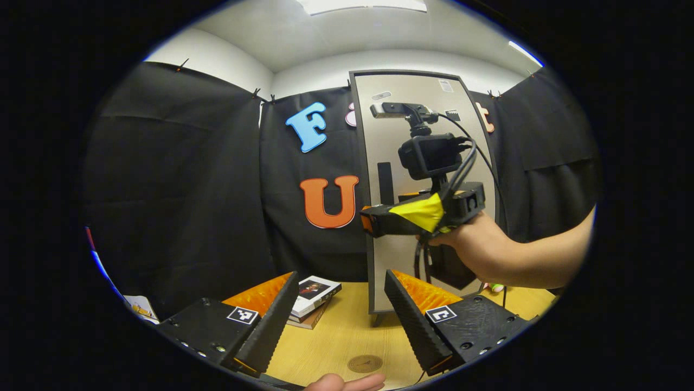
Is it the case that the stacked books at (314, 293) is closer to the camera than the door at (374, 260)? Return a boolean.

false

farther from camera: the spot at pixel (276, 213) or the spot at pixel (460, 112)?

the spot at pixel (276, 213)

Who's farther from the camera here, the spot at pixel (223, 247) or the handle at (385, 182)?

the spot at pixel (223, 247)

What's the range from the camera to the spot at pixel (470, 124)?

around 34.5 cm

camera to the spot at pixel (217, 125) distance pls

around 62.0 cm

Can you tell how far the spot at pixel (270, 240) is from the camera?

around 89.6 cm

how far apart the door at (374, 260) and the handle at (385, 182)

around 21.5 cm

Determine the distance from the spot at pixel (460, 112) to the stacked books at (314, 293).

around 81.3 cm

